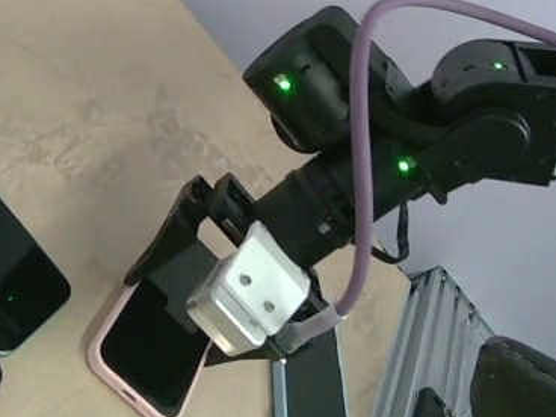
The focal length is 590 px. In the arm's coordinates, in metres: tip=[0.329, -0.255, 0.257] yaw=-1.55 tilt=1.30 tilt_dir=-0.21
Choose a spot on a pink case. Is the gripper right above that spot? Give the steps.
Pink case: pixel (95, 363)
Spot straight below the gripper: below the picture
Offset right in the picture ≈ 0.110 m
Offset up in the picture ≈ 0.127 m
Picture right, in the arm's axes = (cos(yaw), sin(yaw)) = (cos(-1.55), sin(-1.55)) = (0.021, -1.000)
Picture up, in the arm's axes = (-sin(yaw), cos(yaw)) = (1.000, 0.021)
Move = offset right * picture right + offset up * picture up = 0.110 * (0.021, -1.000) + 0.127 * (1.000, 0.021) = (0.129, -0.107) m
Target = tip + move = (0.329, -0.255) + (0.129, -0.107) = (0.458, -0.362) m
Length of the move = sqrt(0.129^2 + (-0.107)^2) = 0.168 m
Lined up (within 0.02 m)? 0.168 >= 0.02, so no
